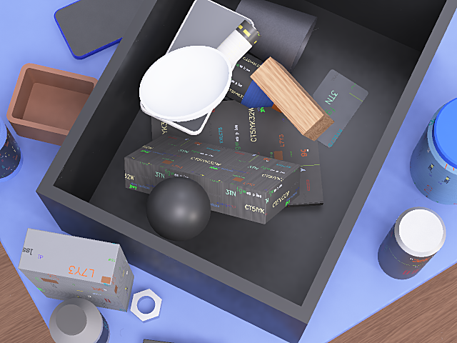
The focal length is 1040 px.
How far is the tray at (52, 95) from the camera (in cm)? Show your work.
True size ≈ 8.7 cm
Opposite edges: (41, 140), (59, 69)
Size in the image = √((59 - 41)² + (140 - 69)²) = 73 px
Distance from the camera = focal length · true size / size in the image = 1040 · 8.7 / 73 = 123.9 cm
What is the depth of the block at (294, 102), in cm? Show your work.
True size ≈ 9.9 cm
Opposite edges: (261, 66), (322, 132)
Size in the image = √((322 - 261)² + (132 - 66)²) = 90 px
Distance from the camera = focal length · true size / size in the image = 1040 · 9.9 / 90 = 114.4 cm
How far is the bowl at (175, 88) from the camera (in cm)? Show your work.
True size ≈ 10.2 cm
Opposite edges: (143, 105), (229, 62)
Size in the image = √((229 - 143)² + (105 - 62)²) = 96 px
Distance from the camera = focal length · true size / size in the image = 1040 · 10.2 / 96 = 110.5 cm
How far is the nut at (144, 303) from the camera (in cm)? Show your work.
True size ≈ 3.8 cm
Opposite edges: (133, 294), (159, 316)
Size in the image = √((159 - 133)² + (316 - 294)²) = 34 px
Distance from the camera = focal length · true size / size in the image = 1040 · 3.8 / 34 = 116.2 cm
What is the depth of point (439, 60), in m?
1.259
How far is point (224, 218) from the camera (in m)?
1.200
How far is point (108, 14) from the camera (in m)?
1.267
